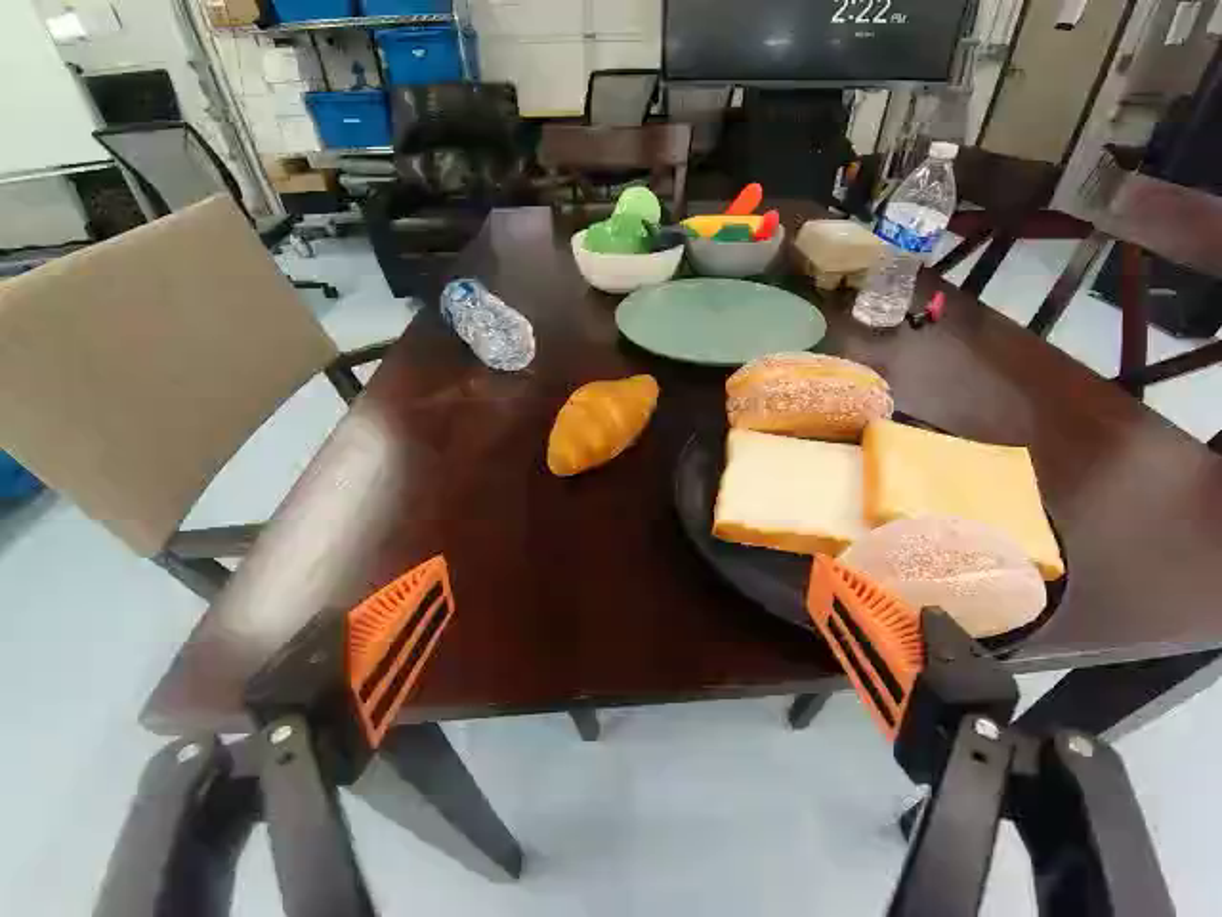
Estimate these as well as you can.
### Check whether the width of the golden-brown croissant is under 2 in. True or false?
false

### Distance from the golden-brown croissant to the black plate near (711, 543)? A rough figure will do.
5 in

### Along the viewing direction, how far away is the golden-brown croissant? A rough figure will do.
14 in

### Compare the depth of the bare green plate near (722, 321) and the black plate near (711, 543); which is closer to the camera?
the black plate

